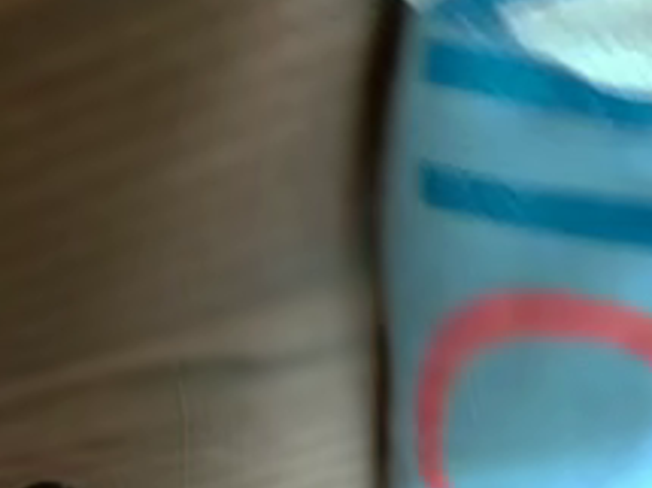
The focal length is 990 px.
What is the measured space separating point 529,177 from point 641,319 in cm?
2.9

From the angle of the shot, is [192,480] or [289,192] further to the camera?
[192,480]

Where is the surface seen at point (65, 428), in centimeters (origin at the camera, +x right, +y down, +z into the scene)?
(-5.2, 3.8, 22.7)

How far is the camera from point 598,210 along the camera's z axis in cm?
15.0

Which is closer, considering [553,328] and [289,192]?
[553,328]

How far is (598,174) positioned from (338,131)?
6.9 cm

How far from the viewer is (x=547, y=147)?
151 millimetres

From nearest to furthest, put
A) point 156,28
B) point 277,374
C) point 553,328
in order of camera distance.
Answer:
point 553,328 < point 156,28 < point 277,374

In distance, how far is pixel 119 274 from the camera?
214mm

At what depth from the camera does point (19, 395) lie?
22.3cm

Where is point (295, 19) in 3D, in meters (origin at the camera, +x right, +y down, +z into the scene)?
(-0.005, -0.043, 0.195)

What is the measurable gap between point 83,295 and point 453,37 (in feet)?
0.327

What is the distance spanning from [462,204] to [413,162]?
1.2 cm

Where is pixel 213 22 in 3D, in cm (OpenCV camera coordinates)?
(-2.0, -4.2, 19.4)

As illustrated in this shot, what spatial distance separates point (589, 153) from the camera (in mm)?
148

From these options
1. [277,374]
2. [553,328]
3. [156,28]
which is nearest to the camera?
[553,328]

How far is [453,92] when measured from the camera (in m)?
0.157

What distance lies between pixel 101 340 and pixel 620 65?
0.413 ft

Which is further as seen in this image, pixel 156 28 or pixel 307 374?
pixel 307 374

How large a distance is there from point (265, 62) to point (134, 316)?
2.36 inches

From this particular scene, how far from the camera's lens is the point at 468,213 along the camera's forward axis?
16.0 cm

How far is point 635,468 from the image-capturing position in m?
0.164

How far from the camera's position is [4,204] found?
0.207 meters
